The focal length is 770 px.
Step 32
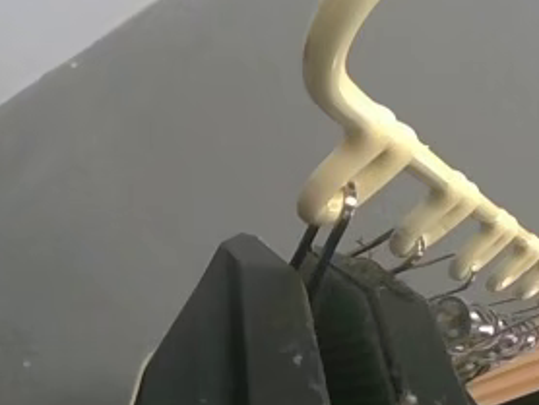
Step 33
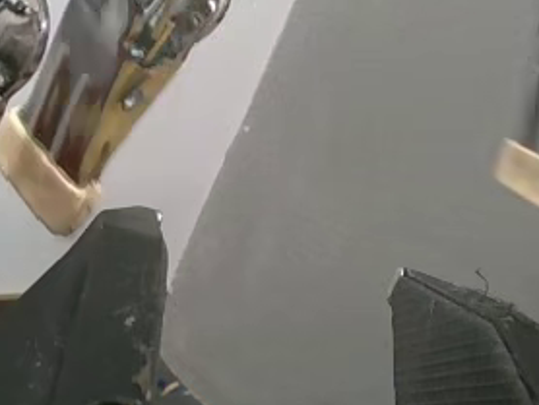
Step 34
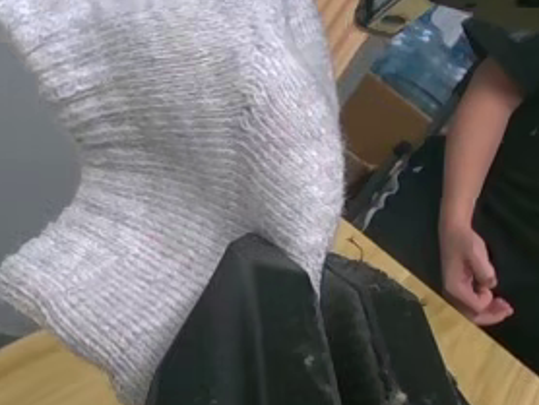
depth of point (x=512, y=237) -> 37.7 inches.
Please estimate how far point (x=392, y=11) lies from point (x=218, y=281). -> 3.5 inches.
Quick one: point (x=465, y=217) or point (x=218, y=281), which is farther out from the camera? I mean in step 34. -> Point (x=465, y=217).
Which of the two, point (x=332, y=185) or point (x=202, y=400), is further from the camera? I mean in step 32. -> Point (x=332, y=185).
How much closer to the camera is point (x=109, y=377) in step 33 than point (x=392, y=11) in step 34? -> 3.3 inches.
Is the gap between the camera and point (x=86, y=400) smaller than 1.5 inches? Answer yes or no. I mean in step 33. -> No.
